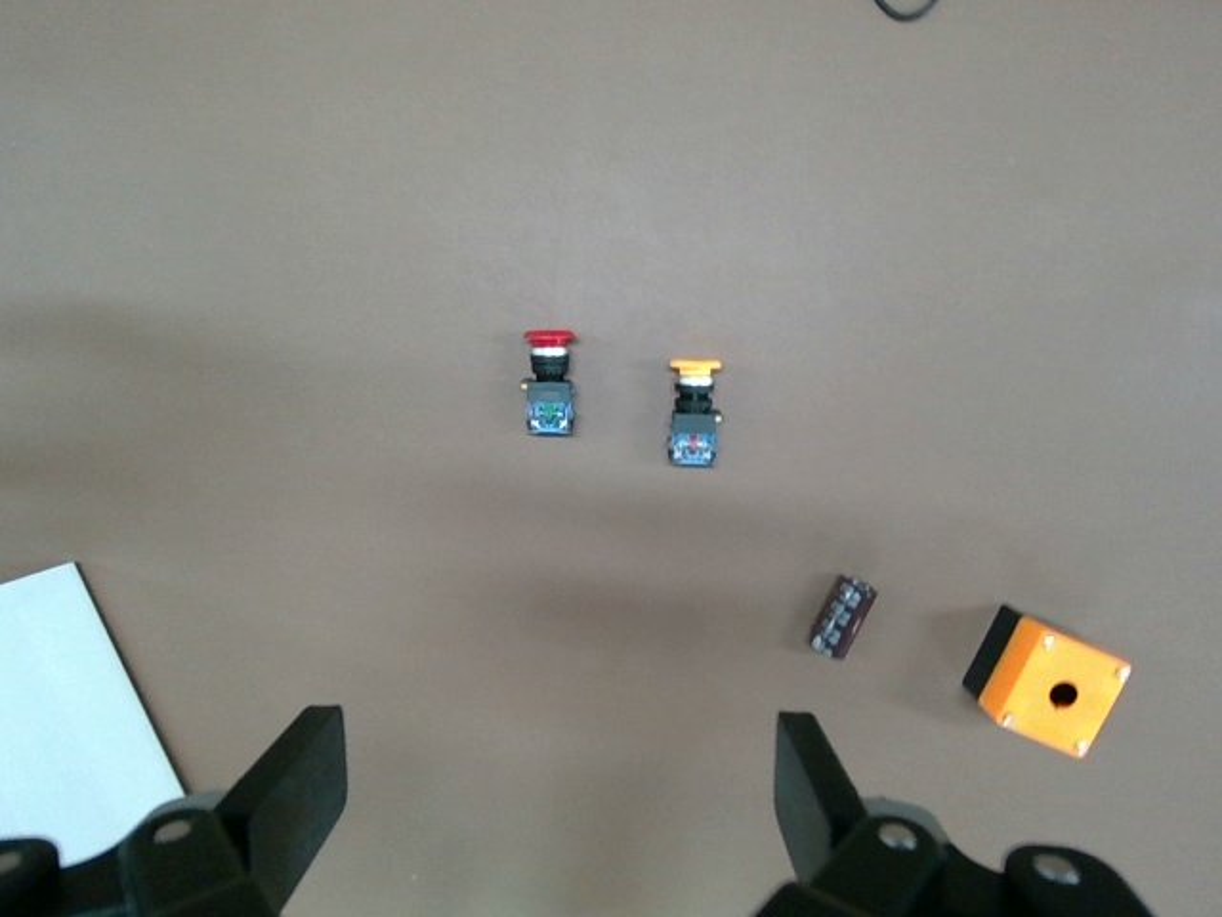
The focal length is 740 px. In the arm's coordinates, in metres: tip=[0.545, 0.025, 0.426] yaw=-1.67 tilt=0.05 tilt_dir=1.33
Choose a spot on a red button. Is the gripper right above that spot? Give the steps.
Red button: at (548, 384)
Where the gripper would land: (622, 477)
Gap right in the image ≈ -0.054 m
Gap up in the image ≈ 0.074 m
Image right, in the arm's axes = (cos(yaw), sin(yaw)) = (cos(-1.67), sin(-1.67)) = (-0.099, -0.995)
Image up, in the arm's axes = (-sin(yaw), cos(yaw)) = (0.995, -0.099)
Move = gap right × image right + gap up × image up = -0.054 × (-0.099, -0.995) + 0.074 × (0.995, -0.099) = (0.079, 0.046) m
Target = tip + move = (0.545, 0.025) + (0.079, 0.046) = (0.624, 0.071) m
Length of the move = √(0.079² + 0.046²) = 0.091 m
Lined up (within 0.02 m)? 0.091 ≥ 0.02, so no
